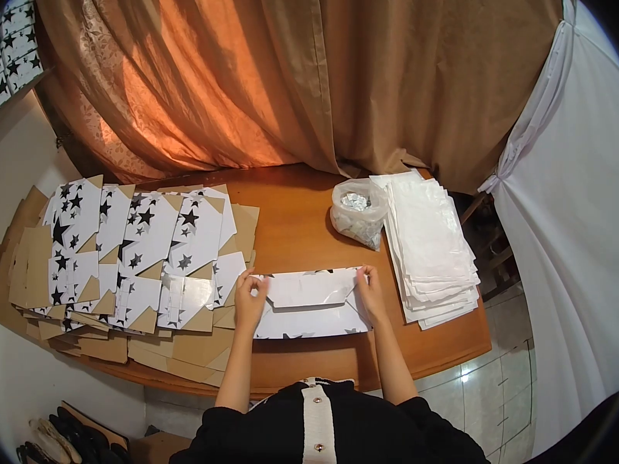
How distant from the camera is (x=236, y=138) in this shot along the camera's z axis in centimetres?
66.7

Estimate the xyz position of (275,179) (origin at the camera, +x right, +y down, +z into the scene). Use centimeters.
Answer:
(-12.2, -19.0, 83.7)

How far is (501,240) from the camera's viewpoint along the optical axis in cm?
114.7

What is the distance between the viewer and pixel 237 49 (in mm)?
424

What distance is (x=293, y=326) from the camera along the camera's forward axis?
1.568ft

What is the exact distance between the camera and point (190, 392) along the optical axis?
0.463 metres

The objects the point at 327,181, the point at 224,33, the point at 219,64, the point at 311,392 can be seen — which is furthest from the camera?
the point at 327,181

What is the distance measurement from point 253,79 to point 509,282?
1.714m

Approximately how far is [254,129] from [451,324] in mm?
848

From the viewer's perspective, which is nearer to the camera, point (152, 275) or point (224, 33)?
point (224, 33)

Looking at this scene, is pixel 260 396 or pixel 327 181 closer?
pixel 260 396

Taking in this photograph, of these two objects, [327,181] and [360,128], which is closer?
[360,128]

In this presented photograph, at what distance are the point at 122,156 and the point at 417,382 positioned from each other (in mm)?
1774

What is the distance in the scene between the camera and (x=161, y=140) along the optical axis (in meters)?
0.609

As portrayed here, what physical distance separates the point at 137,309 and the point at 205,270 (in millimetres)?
219

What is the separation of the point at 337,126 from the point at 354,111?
0.353 ft

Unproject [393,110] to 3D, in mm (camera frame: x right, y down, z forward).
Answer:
(284, -403, 685)

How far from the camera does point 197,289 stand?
21.86 inches

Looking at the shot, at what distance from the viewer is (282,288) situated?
493mm

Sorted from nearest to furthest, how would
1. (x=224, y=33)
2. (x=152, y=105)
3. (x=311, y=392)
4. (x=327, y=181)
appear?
(x=311, y=392) → (x=224, y=33) → (x=152, y=105) → (x=327, y=181)

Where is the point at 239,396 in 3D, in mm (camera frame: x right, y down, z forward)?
(-121, 296, 338)

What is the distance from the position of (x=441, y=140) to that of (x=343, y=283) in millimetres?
656

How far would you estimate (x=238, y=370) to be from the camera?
14.64 inches
